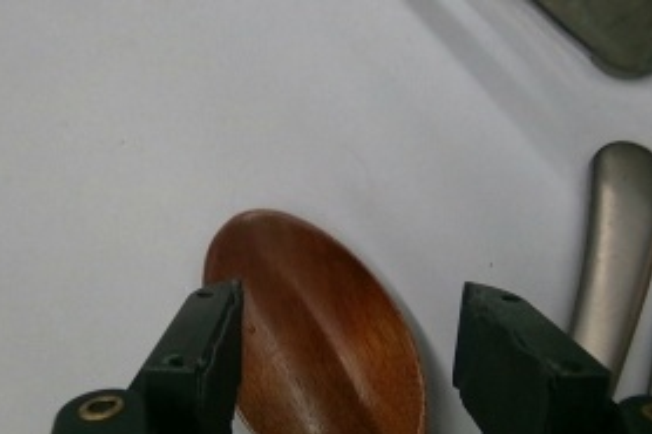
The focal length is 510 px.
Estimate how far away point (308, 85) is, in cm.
15.5
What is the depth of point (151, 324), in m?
0.131
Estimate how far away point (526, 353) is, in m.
0.069
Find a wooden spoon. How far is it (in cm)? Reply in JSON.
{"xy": [331, 381], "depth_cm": 10.0}
